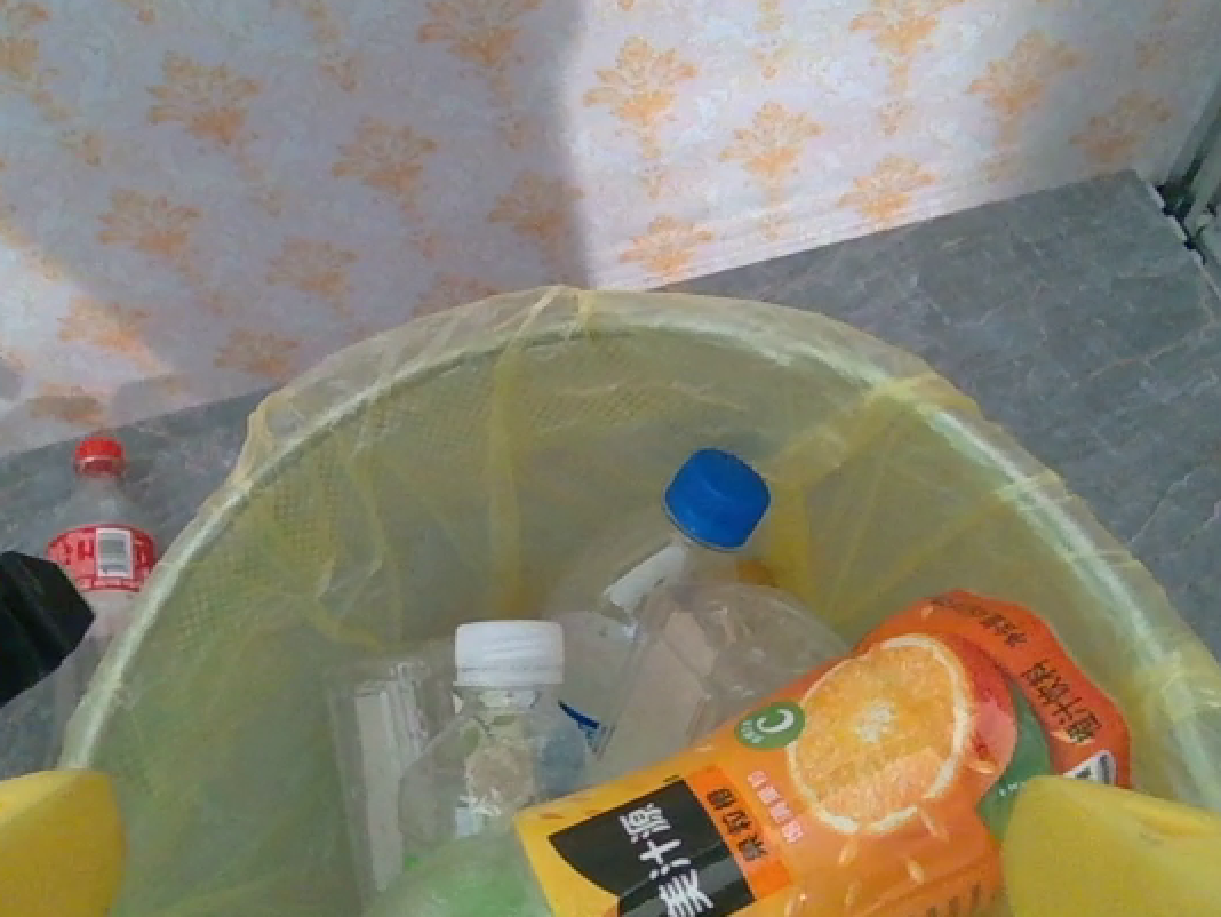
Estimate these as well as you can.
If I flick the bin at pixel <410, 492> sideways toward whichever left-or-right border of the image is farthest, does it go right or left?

Right

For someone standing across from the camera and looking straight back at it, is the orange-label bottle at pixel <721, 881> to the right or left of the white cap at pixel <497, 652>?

Left

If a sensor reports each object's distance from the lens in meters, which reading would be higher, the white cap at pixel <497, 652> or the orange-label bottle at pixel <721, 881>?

The white cap

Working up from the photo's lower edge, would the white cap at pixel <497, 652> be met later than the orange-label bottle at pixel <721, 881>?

Yes

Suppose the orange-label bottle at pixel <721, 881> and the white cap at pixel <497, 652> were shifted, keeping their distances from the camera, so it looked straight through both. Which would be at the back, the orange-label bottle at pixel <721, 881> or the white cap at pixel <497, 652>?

The white cap

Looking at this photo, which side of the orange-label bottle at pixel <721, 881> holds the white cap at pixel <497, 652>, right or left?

Left

